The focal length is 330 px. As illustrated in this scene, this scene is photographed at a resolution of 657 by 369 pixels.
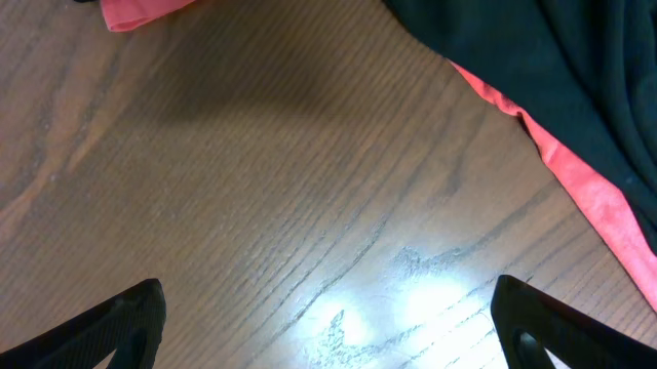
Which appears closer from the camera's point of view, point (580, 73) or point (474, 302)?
point (580, 73)

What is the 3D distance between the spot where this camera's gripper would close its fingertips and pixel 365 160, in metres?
0.117

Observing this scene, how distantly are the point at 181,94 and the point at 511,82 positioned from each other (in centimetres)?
18.9

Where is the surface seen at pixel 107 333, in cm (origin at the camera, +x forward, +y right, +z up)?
(7.3, -4.8, -3.3)

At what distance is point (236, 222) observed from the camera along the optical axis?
0.202 meters

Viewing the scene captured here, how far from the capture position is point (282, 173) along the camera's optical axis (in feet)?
0.653

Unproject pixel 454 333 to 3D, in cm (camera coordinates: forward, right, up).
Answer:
(21.1, 8.2, -9.6)

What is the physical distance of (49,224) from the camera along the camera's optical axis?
0.201 m

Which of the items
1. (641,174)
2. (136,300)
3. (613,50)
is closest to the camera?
(136,300)

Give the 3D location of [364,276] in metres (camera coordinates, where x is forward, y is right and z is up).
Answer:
(0.206, 0.024, -0.058)

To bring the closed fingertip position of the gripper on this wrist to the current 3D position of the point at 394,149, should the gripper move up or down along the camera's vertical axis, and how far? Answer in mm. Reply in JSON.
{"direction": "up", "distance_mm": 55}

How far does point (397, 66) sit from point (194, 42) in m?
0.118

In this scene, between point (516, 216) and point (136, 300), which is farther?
point (516, 216)

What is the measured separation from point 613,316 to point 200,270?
0.862ft

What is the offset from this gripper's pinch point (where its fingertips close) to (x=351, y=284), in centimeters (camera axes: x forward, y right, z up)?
(11.2, 1.6, -2.8)

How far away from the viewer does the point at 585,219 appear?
0.204 meters

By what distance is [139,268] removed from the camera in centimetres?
20.5

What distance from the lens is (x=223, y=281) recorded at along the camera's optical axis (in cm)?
20.6

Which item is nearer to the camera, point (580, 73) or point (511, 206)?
point (580, 73)

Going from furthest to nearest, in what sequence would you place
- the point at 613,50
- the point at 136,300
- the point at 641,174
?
the point at 641,174 > the point at 613,50 > the point at 136,300

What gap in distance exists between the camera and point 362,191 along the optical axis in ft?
0.658

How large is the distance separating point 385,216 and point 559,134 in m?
0.110

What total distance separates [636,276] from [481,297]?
0.317 ft

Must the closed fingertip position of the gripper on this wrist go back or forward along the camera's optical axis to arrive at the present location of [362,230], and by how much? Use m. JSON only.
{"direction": "forward", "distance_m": 0.108}

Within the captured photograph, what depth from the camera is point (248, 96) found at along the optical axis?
19.4 centimetres

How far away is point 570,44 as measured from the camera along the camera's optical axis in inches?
6.88

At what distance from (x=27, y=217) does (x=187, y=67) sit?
0.135 m
